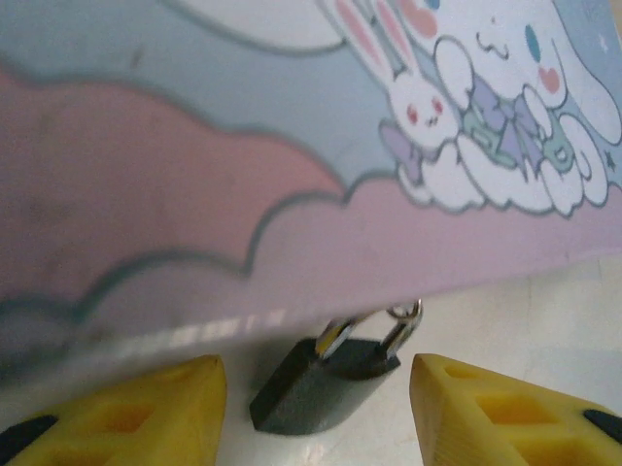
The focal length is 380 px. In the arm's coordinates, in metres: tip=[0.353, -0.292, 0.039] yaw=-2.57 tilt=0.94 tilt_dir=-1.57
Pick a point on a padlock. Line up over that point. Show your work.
Padlock: pixel (311, 386)
Spot straight below the gripper: (318, 374)
Offset right in the picture ≈ -0.001 m
Offset up in the picture ≈ -0.003 m
Picture right, in the arm's axes = (cos(yaw), sin(yaw)) = (cos(-2.57), sin(-2.57)) = (-0.841, -0.541)
Picture up, in the arm's axes = (-sin(yaw), cos(yaw)) = (0.541, -0.841)
Move = offset right * picture right + offset up * picture up = -0.001 * (-0.841, -0.541) + (-0.003) * (0.541, -0.841) = (-0.001, 0.003) m
New position = tip + move = (0.353, -0.292) + (-0.001, 0.003) = (0.352, -0.289) m
Length of the move = sqrt((-0.001)^2 + 0.003^2) = 0.003 m
Lined up already (within 0.02 m)? 0.003 < 0.02, so yes
